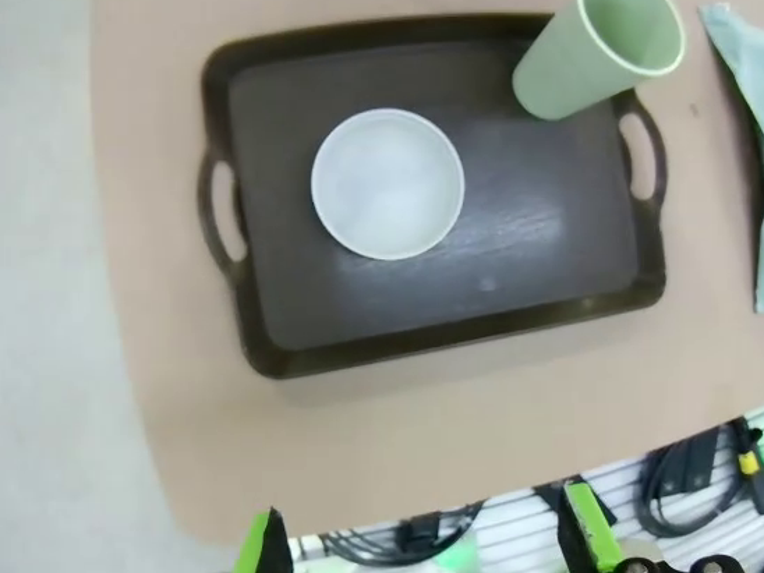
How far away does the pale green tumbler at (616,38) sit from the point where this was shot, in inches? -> 12.9
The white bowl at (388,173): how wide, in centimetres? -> 13.1
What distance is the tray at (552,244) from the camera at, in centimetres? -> 47.1
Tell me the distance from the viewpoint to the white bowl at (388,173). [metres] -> 0.410
